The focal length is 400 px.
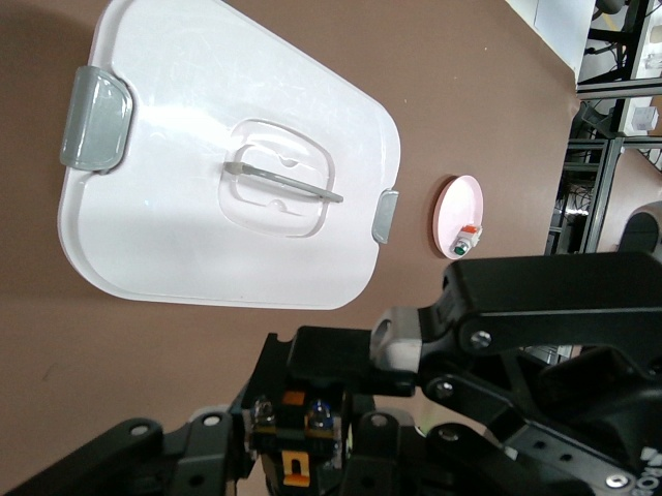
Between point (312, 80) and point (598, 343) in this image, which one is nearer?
point (598, 343)

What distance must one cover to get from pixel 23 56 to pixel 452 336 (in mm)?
425

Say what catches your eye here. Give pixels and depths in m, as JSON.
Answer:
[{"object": "orange switch", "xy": [297, 463], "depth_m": 0.113}]

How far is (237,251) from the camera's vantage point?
0.35 m

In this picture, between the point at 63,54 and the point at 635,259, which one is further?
the point at 63,54

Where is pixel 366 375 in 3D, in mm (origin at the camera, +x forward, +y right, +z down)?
(120, 10, 37)

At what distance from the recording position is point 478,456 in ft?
0.33

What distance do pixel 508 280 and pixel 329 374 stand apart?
60 mm

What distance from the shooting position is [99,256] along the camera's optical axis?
0.896 feet

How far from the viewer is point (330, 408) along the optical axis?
0.364 feet

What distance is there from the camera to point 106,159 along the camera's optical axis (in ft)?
0.86

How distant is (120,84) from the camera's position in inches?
10.27

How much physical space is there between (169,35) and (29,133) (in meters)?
0.18

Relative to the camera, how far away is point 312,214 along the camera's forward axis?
0.40 metres

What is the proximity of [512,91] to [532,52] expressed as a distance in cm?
12.8

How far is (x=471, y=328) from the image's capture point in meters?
0.11

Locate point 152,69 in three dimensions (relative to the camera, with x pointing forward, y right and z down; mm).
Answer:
(273, -125, -125)

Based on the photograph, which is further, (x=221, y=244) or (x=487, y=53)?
(x=487, y=53)
